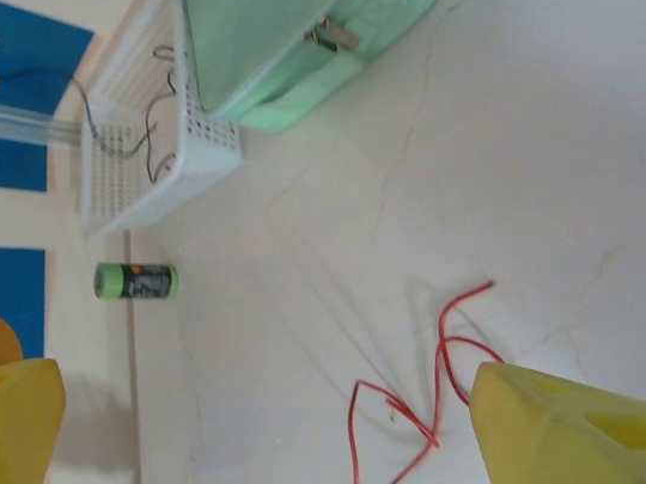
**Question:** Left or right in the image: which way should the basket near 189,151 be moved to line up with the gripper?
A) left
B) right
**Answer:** B)

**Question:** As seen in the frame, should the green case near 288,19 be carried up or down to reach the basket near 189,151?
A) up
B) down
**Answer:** B)

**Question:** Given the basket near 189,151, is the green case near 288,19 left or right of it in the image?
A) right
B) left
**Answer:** A)

